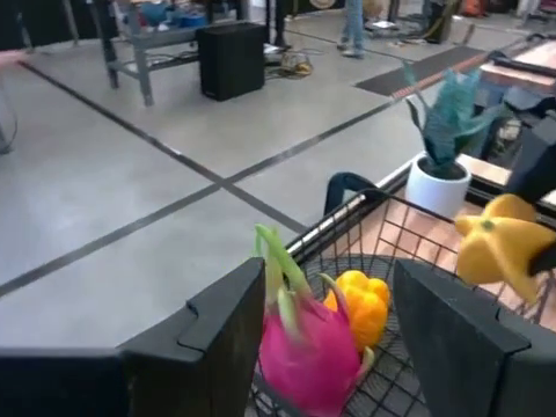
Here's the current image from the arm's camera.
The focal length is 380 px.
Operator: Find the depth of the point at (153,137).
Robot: 2.7 metres.
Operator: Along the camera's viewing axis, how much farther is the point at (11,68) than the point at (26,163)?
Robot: 1.4 metres.
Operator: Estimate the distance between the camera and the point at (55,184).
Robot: 2.2 metres.
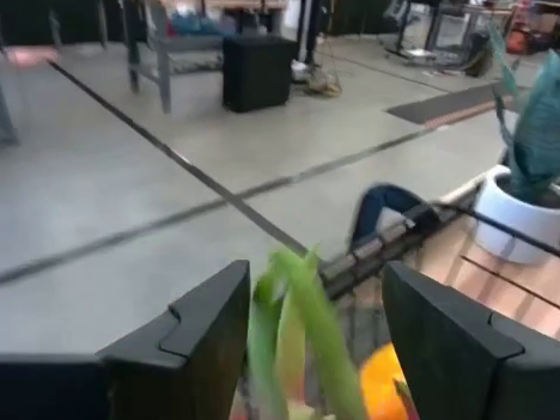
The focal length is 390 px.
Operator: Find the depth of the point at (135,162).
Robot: 2.3 metres.
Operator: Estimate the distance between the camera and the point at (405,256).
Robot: 0.4 metres.
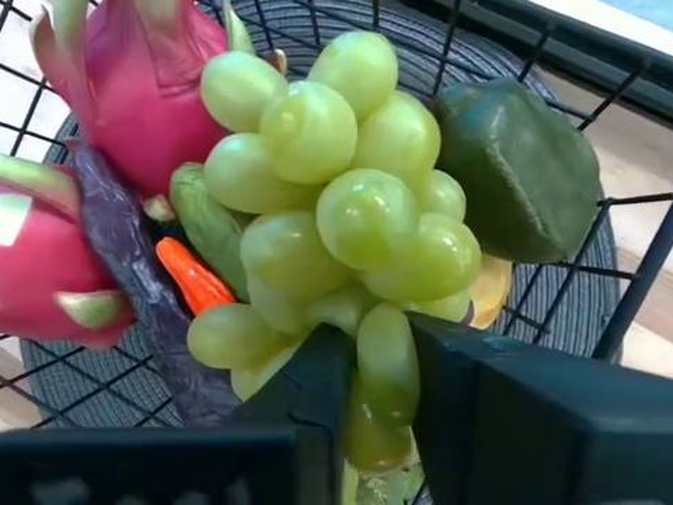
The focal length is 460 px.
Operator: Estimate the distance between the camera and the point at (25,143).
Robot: 0.3 metres.
